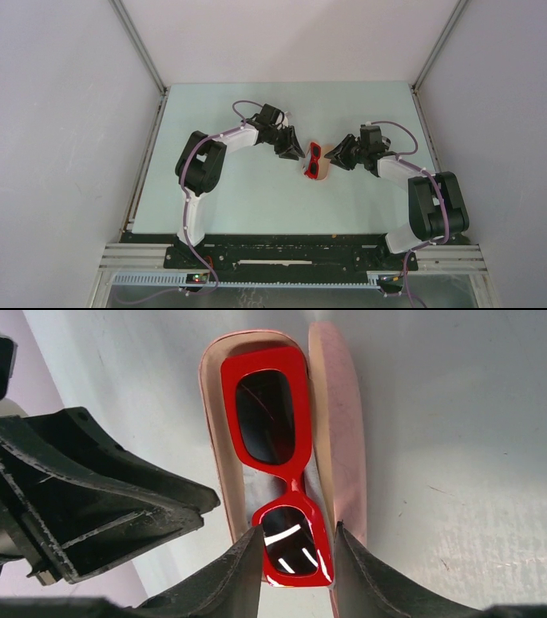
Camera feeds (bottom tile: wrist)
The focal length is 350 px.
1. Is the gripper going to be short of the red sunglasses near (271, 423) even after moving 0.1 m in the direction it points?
nope
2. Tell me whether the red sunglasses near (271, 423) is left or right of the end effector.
Confirmed: left.
